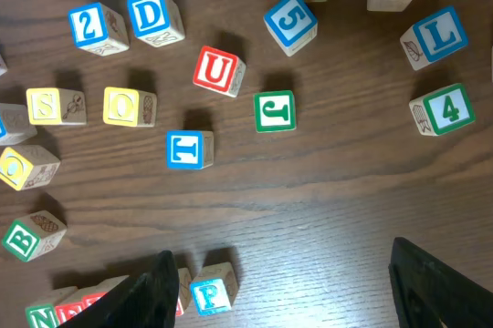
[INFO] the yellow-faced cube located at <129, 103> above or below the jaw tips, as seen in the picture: above
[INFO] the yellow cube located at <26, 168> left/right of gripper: left
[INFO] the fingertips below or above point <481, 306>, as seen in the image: above
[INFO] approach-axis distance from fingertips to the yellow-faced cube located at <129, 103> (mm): 164
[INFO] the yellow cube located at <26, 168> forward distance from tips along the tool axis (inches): 6
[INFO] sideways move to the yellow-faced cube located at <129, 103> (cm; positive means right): -12
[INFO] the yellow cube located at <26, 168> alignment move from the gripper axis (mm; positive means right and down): [-218, 39]
